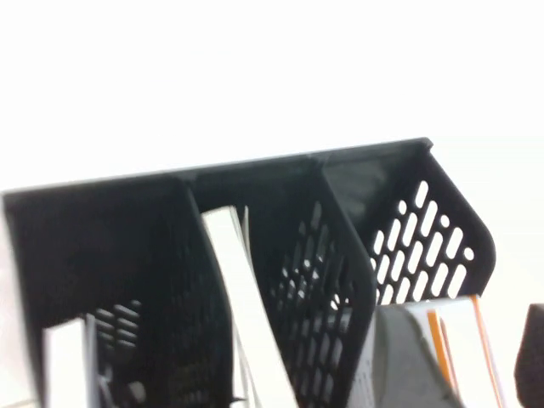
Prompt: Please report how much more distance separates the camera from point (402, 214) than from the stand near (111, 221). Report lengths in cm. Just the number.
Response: 9.9

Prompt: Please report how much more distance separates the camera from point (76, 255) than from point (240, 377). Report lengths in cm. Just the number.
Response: 6.3

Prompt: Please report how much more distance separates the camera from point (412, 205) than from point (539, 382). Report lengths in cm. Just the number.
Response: 24.6

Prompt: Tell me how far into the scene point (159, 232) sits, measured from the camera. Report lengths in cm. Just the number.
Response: 29.4

